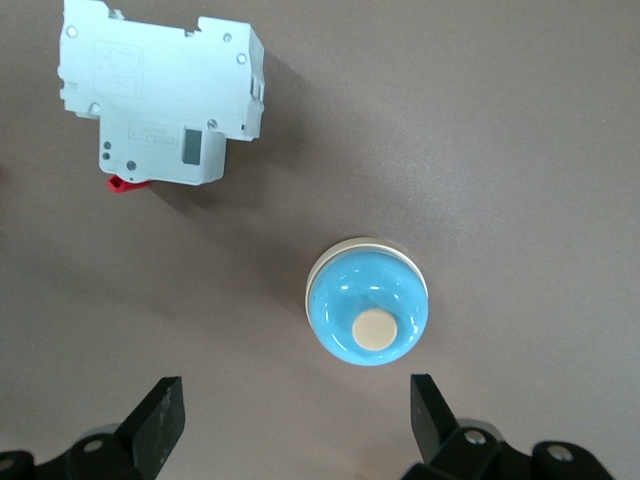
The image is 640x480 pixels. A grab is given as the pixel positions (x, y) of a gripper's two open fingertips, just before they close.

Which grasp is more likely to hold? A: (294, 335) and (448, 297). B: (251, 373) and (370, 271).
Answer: A

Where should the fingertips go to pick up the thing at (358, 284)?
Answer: [[285, 315], [447, 276]]

